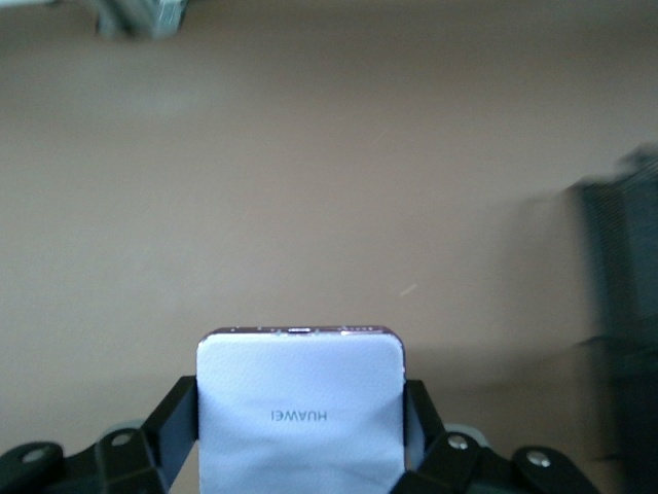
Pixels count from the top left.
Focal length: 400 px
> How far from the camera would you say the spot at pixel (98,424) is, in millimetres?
320
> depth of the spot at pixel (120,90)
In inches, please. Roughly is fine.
15
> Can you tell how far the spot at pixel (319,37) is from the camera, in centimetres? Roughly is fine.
38
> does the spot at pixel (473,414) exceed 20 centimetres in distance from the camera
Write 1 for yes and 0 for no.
1
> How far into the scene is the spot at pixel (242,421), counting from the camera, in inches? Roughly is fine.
5
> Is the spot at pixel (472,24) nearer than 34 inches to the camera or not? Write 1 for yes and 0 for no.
1
